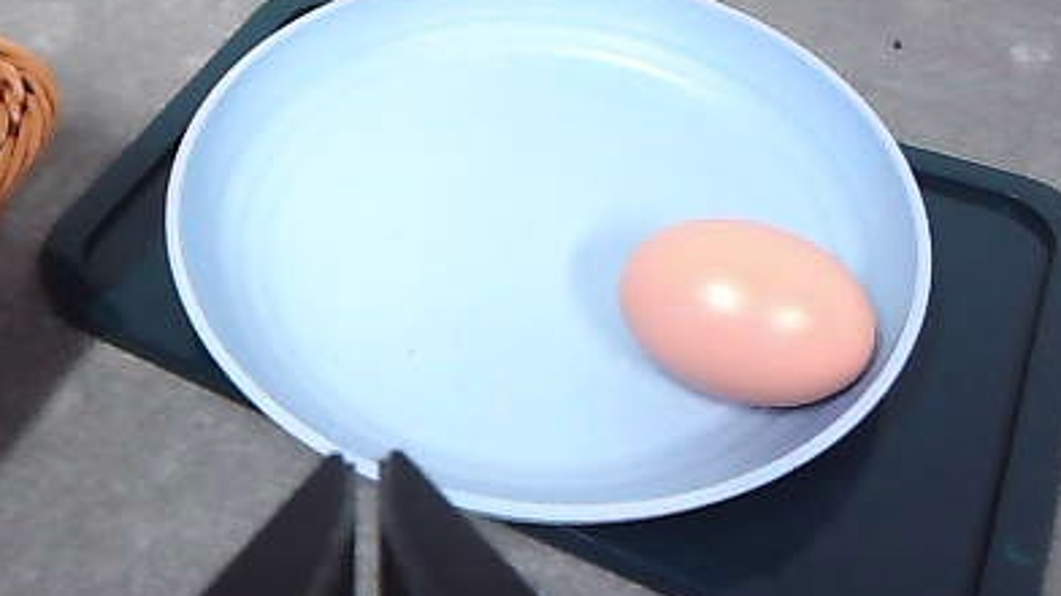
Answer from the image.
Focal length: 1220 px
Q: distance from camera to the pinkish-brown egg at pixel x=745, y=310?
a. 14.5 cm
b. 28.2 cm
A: b.
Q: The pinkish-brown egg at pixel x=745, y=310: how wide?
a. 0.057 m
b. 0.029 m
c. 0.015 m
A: a.
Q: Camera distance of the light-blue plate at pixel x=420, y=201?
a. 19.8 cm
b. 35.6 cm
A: b.
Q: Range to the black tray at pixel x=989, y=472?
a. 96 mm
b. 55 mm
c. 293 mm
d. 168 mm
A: c.
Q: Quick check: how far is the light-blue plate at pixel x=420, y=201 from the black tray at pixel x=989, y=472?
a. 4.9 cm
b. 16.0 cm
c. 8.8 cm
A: b.
